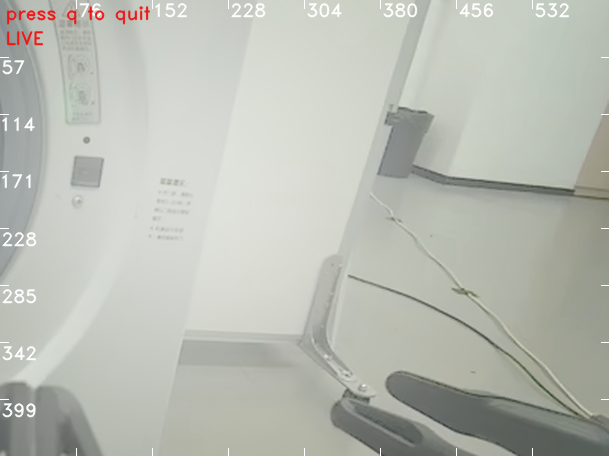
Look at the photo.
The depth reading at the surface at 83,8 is 0.45 m.
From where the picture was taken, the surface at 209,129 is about 0.50 m away.
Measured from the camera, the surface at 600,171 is 3.86 m away.
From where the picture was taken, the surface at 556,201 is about 3.77 m away.
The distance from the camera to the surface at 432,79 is 3.71 m.
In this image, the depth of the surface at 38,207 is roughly 0.48 m.
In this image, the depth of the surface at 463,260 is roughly 2.44 m.
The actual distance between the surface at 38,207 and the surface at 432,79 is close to 3.37 m.
